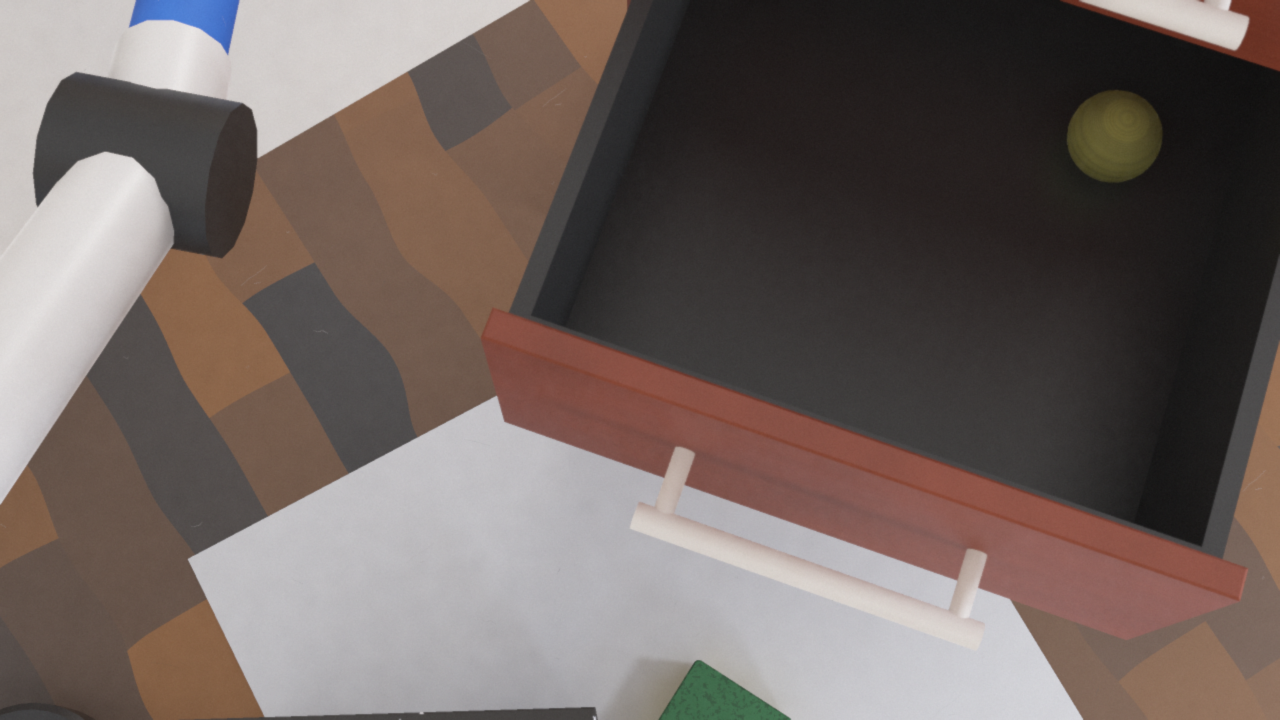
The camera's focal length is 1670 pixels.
Input: What distance is pixel (1175, 122) from the camera at?
A: 159.6 cm
B: 340.6 cm
C: 74.8 cm
D: 35.0 cm
Output: C
Input: Is it the case that pixel (22, 710) is closer to the camera than pixel (1205, 233)?
A: Yes
B: No
Output: B
Input: What's the additional depth of pixel (619, 14) compared with the ball seen at (1114, 136)?
A: 61.1 cm
B: 38.5 cm
C: 24.2 cm
Output: B
Input: Which is further into the scene, pixel (535, 91) or pixel (605, 125)?
A: pixel (605, 125)
B: pixel (535, 91)
Output: B
